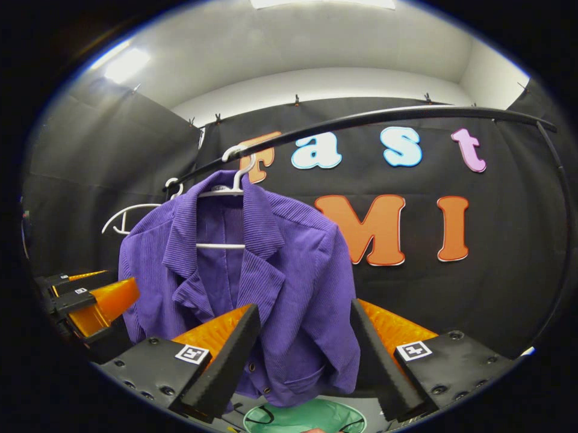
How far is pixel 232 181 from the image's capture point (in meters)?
0.344

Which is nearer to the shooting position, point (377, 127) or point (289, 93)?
point (377, 127)

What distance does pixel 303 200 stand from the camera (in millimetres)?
863

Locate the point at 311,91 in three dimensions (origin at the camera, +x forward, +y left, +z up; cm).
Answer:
(112.1, -14.3, 103.7)

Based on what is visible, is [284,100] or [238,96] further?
[238,96]

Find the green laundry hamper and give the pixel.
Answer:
(306, 418)

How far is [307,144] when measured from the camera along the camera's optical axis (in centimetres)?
92.2

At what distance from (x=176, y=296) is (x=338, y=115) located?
44.32 inches

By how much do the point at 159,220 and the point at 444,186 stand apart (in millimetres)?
1033

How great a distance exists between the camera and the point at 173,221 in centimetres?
26.6

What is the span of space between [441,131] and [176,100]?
101.10 inches

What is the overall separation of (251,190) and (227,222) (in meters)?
0.083

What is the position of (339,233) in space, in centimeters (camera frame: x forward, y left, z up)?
(33.2, -8.9, -3.3)

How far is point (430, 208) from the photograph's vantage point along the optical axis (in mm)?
682

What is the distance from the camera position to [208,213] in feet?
1.090

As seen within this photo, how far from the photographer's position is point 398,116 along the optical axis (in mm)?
188

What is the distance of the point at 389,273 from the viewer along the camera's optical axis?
0.697m

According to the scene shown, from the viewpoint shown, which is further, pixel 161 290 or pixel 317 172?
pixel 317 172
